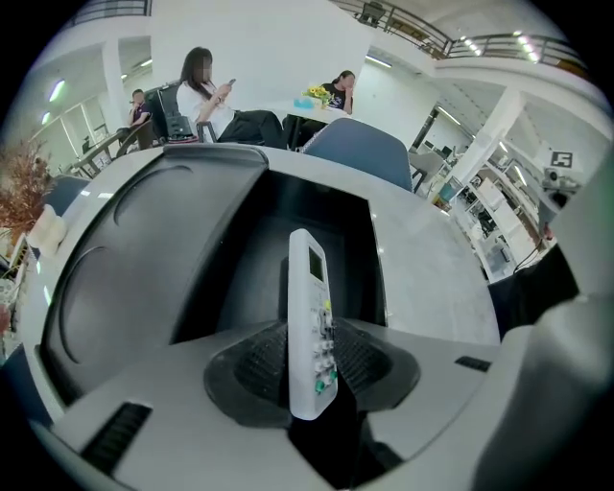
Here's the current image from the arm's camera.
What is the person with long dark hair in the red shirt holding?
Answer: The person with long dark hair is wearing a white shirt, not a red one, and is holding what looks like a phone.
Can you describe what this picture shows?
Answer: A gripper holds a white remote control above a table with a dark tray, while several people sit in the background of a bright indoor space with white walls and railings above.
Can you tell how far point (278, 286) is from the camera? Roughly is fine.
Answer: That's 136 millimetres.
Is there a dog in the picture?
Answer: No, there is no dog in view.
